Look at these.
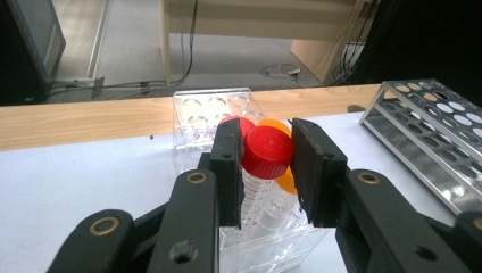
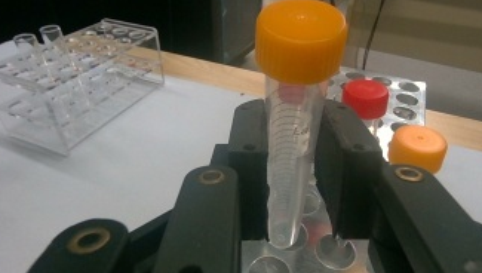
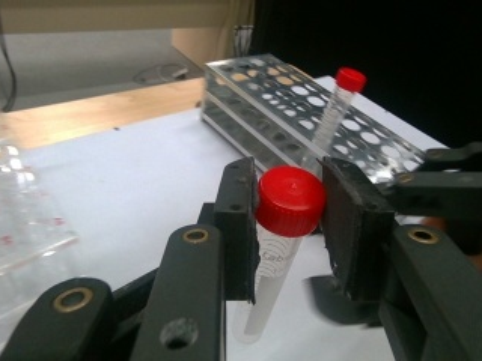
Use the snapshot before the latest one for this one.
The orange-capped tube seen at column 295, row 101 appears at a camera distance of 0.076 m.
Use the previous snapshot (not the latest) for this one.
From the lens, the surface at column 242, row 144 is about 0.081 m away.
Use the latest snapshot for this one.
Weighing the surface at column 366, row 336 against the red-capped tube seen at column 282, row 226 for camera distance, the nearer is the red-capped tube seen at column 282, row 226.
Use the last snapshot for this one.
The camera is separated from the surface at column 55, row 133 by 0.368 m.
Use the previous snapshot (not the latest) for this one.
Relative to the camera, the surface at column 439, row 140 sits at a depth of 0.121 m.
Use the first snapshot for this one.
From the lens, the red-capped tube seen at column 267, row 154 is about 0.100 m away.
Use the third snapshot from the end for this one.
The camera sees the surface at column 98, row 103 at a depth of 0.339 m.
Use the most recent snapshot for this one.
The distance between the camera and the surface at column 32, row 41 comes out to 1.929 m.
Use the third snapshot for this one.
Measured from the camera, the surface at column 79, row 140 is 0.335 m away.
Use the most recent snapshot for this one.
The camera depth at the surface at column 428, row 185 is 0.140 m.
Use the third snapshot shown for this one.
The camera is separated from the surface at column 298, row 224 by 0.099 m.
